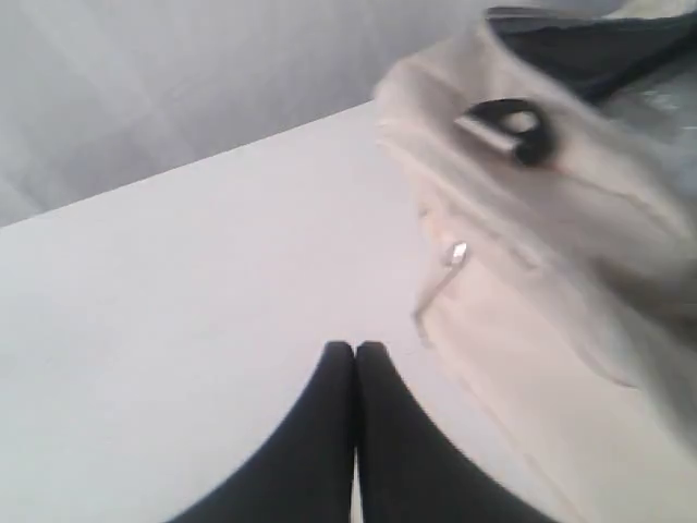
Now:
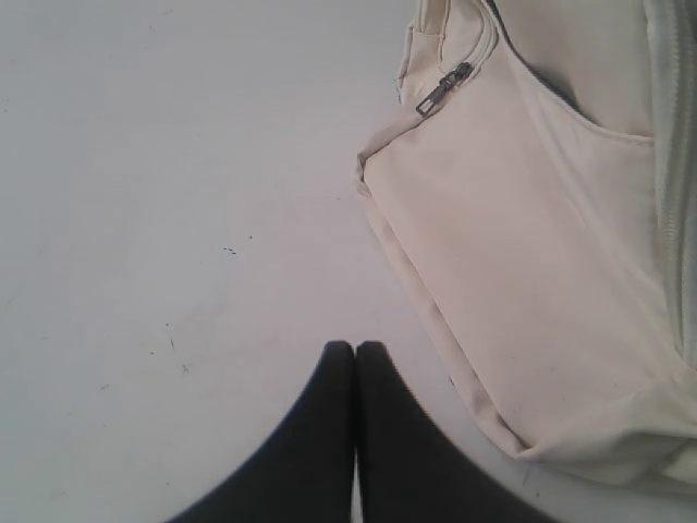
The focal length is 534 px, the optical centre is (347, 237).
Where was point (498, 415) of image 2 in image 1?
out of view
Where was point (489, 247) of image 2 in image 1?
[552, 397]
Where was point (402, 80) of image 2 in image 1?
[421, 217]
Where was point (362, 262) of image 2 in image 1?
[449, 419]
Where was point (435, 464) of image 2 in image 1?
on the gripper
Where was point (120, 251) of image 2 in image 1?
hidden
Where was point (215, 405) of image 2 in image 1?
out of view
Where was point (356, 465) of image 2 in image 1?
on the gripper
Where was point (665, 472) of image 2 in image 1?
out of view
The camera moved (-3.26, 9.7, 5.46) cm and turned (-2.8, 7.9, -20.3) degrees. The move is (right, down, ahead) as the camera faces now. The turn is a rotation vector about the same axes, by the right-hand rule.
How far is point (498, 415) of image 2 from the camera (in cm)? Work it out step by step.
In image 1: out of view, so can't triangulate
Depth ~ 24.1 cm
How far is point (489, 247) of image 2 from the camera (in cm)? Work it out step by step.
In image 1: (552, 397)
Lens distortion: small
Without the rotation = (552, 397) rotated by (2.8, -7.9, 20.3) degrees = (411, 410)
Parallax in y = 410 - 247 = 163 px
Pixels from centre = 410 - 237 = 173 px
Depth = (focal length * move down - pixels from centre * move ahead) / parallax = (534 * 9.7 - 173 * 5.46) / 163 = (5179.8 - 944.58) / 163 = 4235.22 / 163 = 26.0 cm
